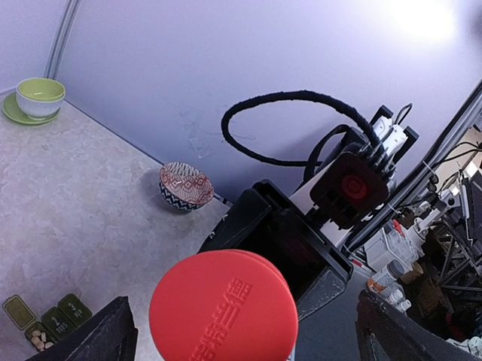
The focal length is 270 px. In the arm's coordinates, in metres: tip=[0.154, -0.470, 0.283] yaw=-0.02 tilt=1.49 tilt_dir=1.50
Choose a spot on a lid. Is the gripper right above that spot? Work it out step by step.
Lid: pixel (218, 304)
Where the gripper would land: (245, 312)
Offset right in the picture ≈ -0.016 m
Offset up in the picture ≈ -0.006 m, ignoring height (the point only appears above the landing spot because of the viewpoint)
Picture right, in the arm's axes = (cos(yaw), sin(yaw)) = (cos(-0.02), sin(-0.02)) = (1.000, -0.020)
Picture up, in the arm's axes = (-sin(yaw), cos(yaw)) = (0.020, 1.000)
Move = offset right · picture right + offset up · picture up = -0.016 · (1.000, -0.020) + (-0.006) · (0.020, 1.000) = (-0.016, -0.006) m
Goal = tip + move = (0.154, -0.470) + (-0.016, -0.006) = (0.138, -0.476) m
Distance to move = √((-0.016)² + (-0.006)²) = 0.017 m
Lined up (within 0.02 m)? 0.017 < 0.02, so yes
